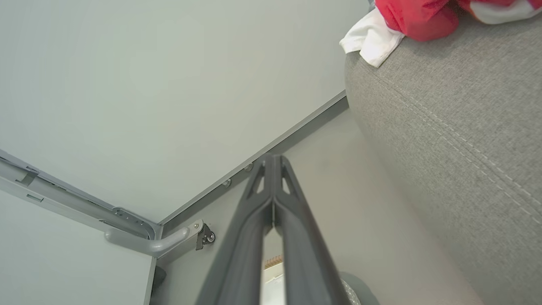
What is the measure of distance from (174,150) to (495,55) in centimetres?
70.0

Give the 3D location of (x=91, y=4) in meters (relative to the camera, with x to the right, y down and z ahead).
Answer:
(-0.355, -0.293, 0.452)

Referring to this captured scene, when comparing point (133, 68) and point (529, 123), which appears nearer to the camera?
point (529, 123)

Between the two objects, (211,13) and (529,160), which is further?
(211,13)

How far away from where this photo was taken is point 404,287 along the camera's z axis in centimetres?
42.7

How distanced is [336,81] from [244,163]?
1.212 feet

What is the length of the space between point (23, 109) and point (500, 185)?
0.84 metres

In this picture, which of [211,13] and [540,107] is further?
[211,13]

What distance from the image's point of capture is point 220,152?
29.43 inches

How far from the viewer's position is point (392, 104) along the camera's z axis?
0.26 m

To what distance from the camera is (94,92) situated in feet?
1.85

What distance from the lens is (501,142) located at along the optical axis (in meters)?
0.16

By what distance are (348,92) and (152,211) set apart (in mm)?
772

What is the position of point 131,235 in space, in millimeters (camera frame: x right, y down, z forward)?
(-422, 252, 740)

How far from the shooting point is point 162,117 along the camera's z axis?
64.1cm

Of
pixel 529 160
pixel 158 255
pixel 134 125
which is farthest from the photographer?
pixel 158 255

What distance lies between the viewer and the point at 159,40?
0.52 metres

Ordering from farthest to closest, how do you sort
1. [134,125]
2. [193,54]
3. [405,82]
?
[134,125] → [193,54] → [405,82]

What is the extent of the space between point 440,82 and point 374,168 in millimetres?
402

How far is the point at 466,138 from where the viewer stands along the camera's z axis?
0.598 ft

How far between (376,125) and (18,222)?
2.534 feet

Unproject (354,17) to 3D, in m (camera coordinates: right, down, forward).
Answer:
(0.197, -0.320, 0.570)

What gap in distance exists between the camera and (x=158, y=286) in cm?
82.3
